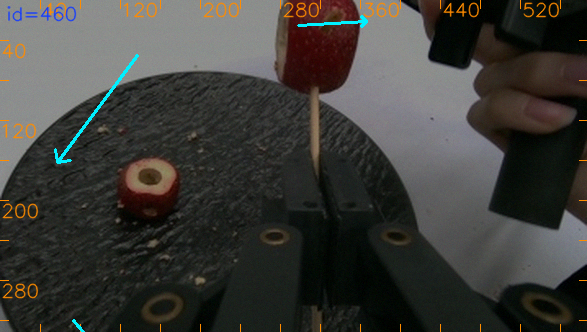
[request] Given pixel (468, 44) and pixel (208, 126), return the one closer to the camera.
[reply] pixel (468, 44)
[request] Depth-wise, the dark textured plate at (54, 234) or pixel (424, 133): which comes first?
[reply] the dark textured plate at (54, 234)
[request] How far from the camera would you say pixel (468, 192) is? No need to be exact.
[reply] 10 inches
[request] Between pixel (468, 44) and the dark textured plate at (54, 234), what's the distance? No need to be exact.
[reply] 8 inches
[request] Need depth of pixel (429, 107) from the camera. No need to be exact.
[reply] 13 inches
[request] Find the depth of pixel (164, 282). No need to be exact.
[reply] 6 inches
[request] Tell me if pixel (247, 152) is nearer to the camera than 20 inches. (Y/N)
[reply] Y
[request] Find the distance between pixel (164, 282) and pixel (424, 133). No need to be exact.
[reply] 9 inches
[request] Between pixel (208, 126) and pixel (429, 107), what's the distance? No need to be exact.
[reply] 8 inches
